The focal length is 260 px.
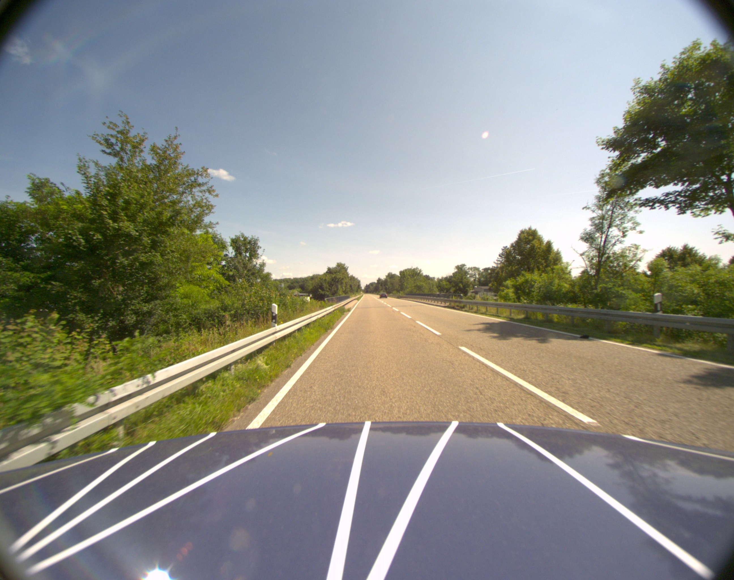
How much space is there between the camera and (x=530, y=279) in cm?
2373

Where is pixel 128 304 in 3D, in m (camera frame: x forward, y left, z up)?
(8.59, 8.00, -0.40)

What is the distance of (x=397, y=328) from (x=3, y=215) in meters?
20.6

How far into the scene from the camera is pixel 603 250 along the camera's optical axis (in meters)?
18.1

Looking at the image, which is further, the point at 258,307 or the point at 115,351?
the point at 258,307

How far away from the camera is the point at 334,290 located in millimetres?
58632

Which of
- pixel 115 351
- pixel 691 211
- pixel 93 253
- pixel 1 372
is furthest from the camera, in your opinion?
pixel 691 211

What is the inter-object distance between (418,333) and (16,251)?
19023mm

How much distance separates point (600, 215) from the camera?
64.8ft

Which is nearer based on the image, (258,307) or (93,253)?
(93,253)

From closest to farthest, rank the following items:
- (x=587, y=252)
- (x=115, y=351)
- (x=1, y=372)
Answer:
(x=1, y=372) < (x=115, y=351) < (x=587, y=252)

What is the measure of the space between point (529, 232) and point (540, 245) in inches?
80.6

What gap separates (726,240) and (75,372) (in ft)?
65.4

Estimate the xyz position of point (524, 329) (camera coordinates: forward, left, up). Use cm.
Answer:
(1033, -627, -146)

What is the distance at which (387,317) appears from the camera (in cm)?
1673

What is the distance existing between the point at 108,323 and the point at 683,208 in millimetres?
20985

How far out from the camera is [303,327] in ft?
29.4

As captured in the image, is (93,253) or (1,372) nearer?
(1,372)

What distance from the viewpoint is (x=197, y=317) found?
37.2 feet

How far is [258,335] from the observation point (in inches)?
401

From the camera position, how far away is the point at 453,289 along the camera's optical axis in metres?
53.6

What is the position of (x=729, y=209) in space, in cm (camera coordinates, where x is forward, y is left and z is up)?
(969, -1358, 312)

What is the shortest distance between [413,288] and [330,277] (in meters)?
21.1
